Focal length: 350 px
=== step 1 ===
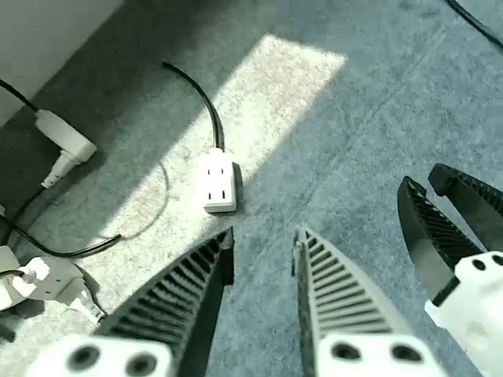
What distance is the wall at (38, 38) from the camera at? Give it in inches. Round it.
Roughly 14 inches
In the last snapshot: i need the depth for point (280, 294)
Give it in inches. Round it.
Roughly 11 inches
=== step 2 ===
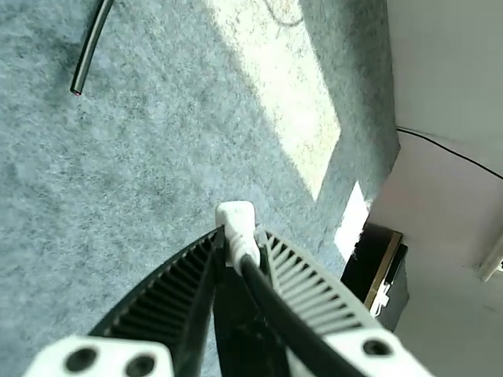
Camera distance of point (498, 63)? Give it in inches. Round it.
Roughly 17 inches
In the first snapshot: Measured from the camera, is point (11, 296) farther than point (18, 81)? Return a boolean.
False
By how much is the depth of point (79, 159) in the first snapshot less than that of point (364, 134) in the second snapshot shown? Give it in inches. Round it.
8 inches
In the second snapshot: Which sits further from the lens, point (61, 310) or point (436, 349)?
Point (436, 349)
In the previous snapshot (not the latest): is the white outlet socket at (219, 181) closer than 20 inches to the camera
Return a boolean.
True
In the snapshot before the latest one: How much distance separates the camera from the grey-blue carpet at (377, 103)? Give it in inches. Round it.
Roughly 13 inches
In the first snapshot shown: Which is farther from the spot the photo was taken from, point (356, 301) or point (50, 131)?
Point (50, 131)
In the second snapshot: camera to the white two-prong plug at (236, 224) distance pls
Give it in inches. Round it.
Roughly 5 inches
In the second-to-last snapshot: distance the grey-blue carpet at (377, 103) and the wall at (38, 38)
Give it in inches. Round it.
Roughly 13 inches
